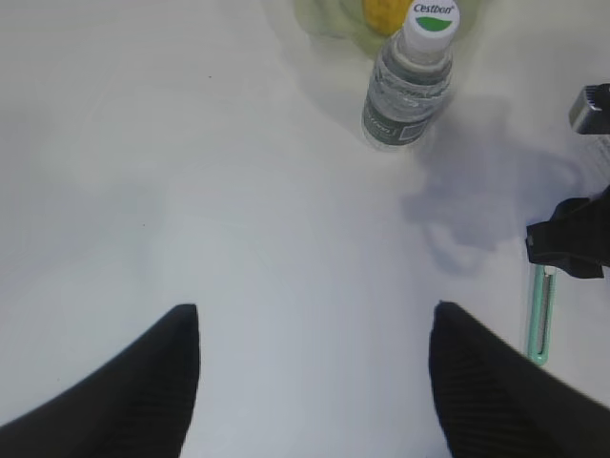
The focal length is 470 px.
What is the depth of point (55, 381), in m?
0.42
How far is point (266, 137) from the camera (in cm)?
46.6
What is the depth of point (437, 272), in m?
0.43
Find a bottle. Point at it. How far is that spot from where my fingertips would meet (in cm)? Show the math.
Where the fingertips would meet: pixel (315, 337), depth ≈ 12.0 cm
Bottle: pixel (407, 91), depth ≈ 34.1 cm
Forward = object depth - fingertip depth = 34.1 - 12.0 = 22.1 cm
Right of the fingertips ≈ 7.1 cm
Down from the fingertips ≈ -12.1 cm
Distance = √(forward² + right² + down²) = √(22.1² + 7.1² + (-12.1)²) = 26.2 cm
